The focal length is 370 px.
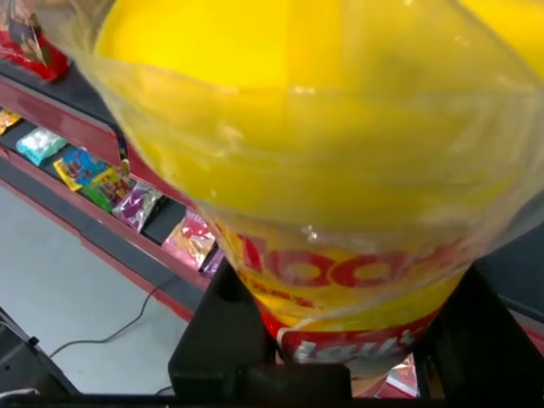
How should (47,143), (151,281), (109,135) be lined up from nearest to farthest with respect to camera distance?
1. (109,135)
2. (47,143)
3. (151,281)

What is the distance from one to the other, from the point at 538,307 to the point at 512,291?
0.054 ft

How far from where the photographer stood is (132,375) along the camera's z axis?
1.19 m

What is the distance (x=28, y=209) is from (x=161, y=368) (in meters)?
0.92

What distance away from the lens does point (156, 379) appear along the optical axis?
116.4 centimetres

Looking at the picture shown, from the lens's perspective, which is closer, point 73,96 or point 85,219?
point 73,96

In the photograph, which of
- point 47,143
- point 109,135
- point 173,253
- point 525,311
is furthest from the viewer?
point 47,143

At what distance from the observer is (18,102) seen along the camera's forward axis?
515mm

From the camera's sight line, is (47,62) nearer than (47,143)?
Yes

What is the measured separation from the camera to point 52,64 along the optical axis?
492 millimetres

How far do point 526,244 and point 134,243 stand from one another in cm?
82.1

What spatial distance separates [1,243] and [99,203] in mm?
930

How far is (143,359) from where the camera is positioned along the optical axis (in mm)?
1201

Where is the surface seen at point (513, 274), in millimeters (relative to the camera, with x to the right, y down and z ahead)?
(161, 47, 236)

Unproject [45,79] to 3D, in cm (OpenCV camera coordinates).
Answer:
(-28.2, -15.6, 49.9)

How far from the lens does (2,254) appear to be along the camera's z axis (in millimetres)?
1542

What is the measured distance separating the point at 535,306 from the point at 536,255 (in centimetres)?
3.9

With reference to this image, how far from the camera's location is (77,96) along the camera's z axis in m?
0.47

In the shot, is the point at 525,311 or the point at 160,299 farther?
the point at 160,299

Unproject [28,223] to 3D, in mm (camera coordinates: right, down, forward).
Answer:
(-964, 80, 1590)

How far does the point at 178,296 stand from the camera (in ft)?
3.92

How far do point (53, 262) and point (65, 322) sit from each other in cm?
24.9

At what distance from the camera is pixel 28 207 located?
1.62 m
